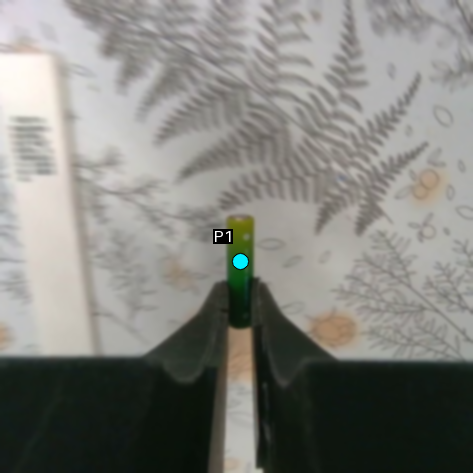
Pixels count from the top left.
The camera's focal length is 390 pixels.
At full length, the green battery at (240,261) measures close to 1.7 inches.
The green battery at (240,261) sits 5.4 inches from the camera.
